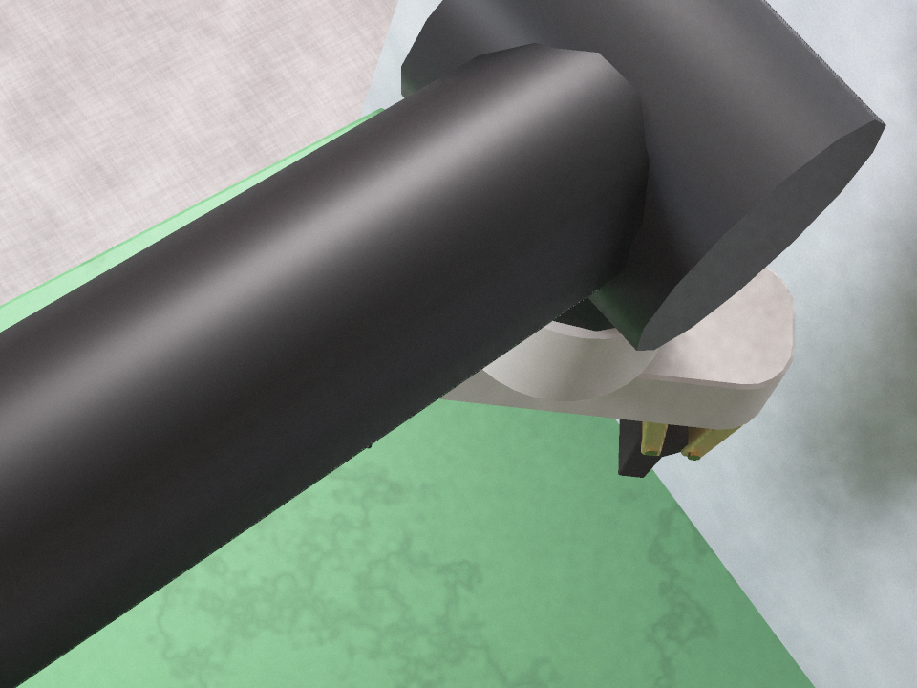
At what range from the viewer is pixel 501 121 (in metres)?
0.659

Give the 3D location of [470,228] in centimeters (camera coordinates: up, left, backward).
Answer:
(2.8, -0.3, -64.1)

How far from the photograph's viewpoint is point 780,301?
2.783 feet

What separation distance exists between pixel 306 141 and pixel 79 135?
0.177m

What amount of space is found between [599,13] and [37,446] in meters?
0.204

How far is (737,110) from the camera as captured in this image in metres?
0.678

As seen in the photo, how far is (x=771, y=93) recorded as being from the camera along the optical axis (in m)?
0.682

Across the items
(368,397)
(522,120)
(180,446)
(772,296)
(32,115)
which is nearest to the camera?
(180,446)

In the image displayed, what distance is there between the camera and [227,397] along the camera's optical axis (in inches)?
23.33

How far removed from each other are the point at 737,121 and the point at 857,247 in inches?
10.45

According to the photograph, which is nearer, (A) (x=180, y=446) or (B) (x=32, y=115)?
(A) (x=180, y=446)

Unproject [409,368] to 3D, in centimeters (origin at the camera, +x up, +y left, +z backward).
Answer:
(-0.6, 1.2, -63.0)

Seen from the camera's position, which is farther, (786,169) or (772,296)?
(772,296)

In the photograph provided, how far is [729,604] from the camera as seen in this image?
1123 mm

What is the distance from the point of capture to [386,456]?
1120 millimetres

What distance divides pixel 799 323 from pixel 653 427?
122 mm

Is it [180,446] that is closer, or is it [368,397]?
[180,446]

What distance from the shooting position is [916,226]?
89.6 centimetres

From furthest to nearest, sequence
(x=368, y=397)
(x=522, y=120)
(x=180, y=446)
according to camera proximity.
(x=522, y=120), (x=368, y=397), (x=180, y=446)

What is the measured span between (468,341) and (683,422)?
0.755 ft

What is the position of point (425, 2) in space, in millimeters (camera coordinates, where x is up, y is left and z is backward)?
(143, 14, -1112)

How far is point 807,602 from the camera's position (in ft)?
3.558

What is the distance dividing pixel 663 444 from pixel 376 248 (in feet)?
0.992
